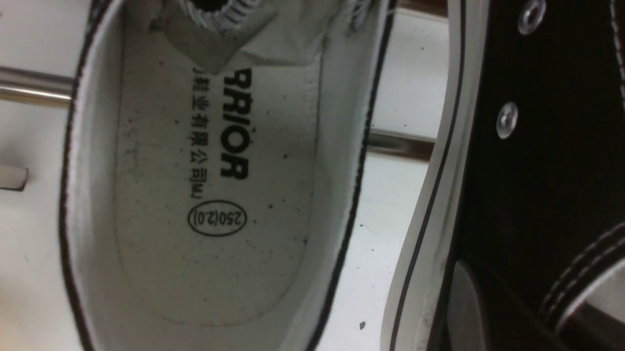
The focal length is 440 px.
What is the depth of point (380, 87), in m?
0.247
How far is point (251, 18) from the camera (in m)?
0.127
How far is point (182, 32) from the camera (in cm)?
13.0
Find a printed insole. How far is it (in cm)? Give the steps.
Pixel: (218, 135)
Endpoints: (205, 326), (221, 76)
Apparent span = √((221 - 205)² + (326 - 76)²) = 251 px
True span ≈ 7.4 cm
Distance = focal length × true span / apparent span = 440 × 7.4 / 251 = 13.0 cm
